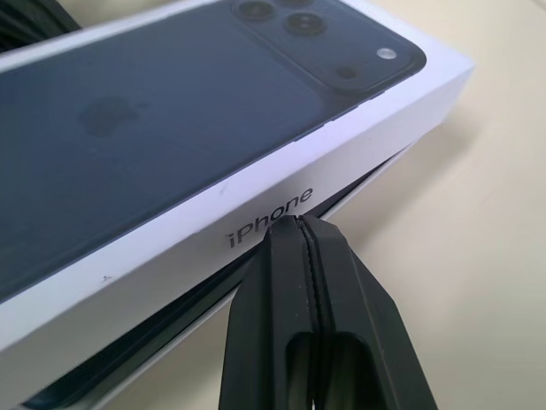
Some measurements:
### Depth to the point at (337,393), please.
Looks like 6.2 cm.

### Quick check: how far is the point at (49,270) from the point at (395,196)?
approx 11.7 cm

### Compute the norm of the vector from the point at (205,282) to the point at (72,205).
Estimated: 4.1 cm.

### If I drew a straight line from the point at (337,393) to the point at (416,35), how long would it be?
I'd say 12.2 cm.

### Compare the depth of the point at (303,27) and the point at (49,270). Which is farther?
Farther: the point at (303,27)

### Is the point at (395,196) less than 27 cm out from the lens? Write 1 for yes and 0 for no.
1

